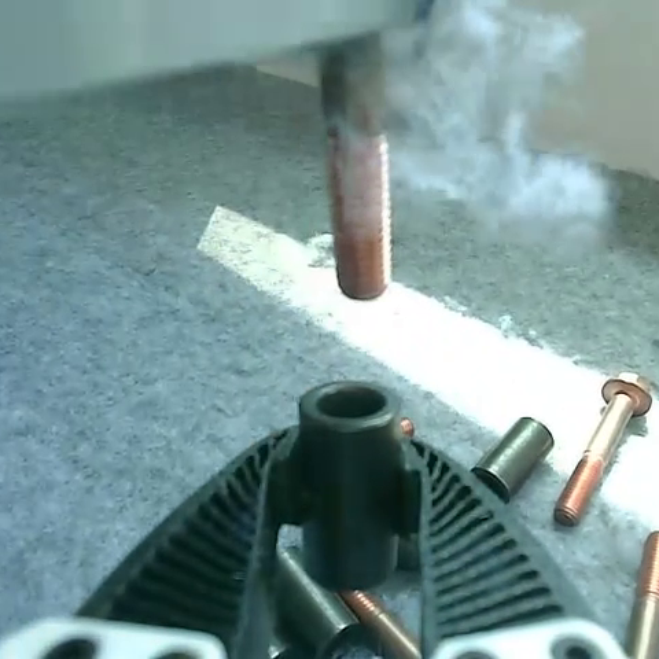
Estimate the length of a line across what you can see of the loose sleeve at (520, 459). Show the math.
Real span ≈ 1.5 cm
Edges: (500, 442), (532, 470)
Apparent span = √((532 - 500)² + (470 - 442)²) = 43 px
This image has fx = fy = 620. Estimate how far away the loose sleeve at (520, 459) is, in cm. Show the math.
Distance from the camera = focal length × real span / apparent span = 620 × 1.5 / 43 = 21.6 cm
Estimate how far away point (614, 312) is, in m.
0.316
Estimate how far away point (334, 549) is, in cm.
11.6
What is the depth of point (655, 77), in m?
0.400
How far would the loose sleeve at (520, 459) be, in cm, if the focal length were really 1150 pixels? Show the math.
Distance from the camera = focal length × real span / apparent span = 1150 × 1.5 / 43 = 40.1 cm
